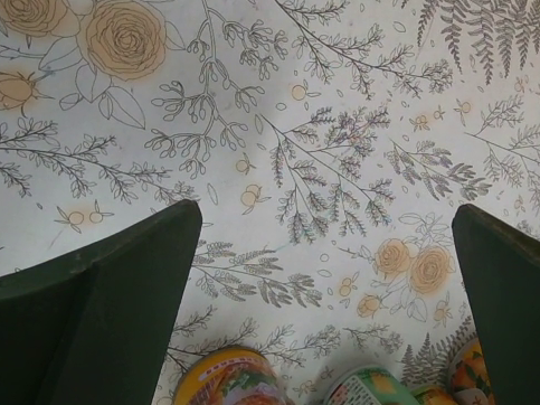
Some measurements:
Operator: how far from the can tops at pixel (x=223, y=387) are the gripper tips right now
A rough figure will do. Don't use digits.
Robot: fifteen centimetres
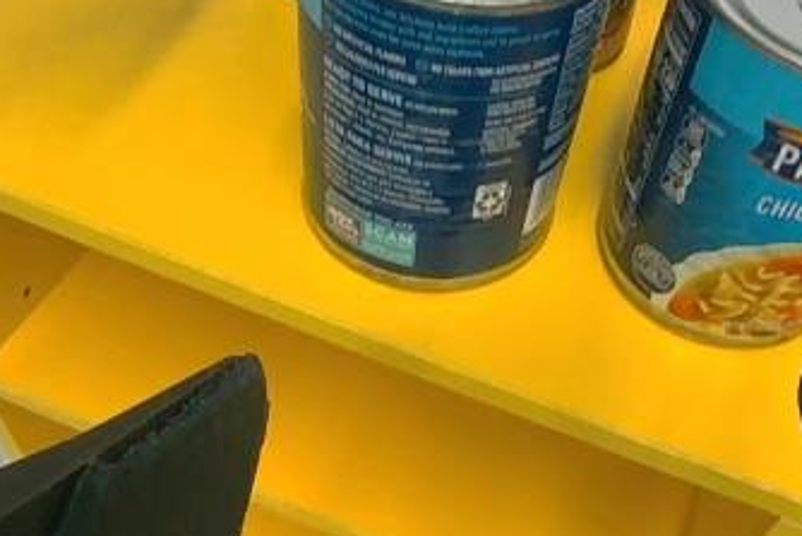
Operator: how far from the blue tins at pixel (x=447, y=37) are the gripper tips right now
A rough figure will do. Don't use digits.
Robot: ten centimetres
